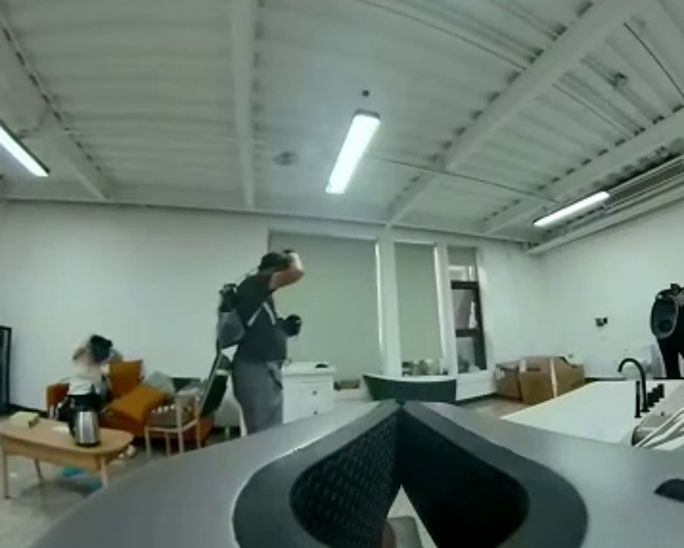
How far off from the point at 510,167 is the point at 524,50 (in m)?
1.634

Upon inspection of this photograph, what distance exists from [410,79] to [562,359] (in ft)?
12.364

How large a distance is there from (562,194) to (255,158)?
144.66 inches

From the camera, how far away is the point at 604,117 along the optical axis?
1747 mm

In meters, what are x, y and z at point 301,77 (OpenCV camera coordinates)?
(-0.339, -1.403, 1.857)

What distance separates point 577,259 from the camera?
3933 millimetres

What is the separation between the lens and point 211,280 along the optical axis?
3.544 metres

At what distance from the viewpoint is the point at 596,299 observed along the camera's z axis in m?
3.582

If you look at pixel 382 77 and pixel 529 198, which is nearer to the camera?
pixel 382 77

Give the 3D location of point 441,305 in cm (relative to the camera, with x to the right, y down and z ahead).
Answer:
(157.4, 52.3, 441.5)

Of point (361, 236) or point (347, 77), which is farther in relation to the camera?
point (361, 236)

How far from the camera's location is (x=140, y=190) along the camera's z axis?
130.75 inches

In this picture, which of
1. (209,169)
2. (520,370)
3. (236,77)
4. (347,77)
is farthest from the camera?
(520,370)

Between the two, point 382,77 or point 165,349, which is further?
point 165,349

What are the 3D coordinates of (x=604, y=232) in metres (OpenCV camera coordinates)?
(4.159, -0.627, 3.429)

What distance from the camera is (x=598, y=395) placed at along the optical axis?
1.455m

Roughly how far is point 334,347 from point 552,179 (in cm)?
364.3

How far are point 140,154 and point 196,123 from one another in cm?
91.1

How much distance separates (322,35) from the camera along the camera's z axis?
150.4 cm

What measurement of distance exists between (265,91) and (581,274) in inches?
205.41

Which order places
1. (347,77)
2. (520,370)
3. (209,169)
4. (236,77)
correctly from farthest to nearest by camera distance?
1. (520,370)
2. (209,169)
3. (347,77)
4. (236,77)

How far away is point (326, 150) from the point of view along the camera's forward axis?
2741mm

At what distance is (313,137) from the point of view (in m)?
2.536
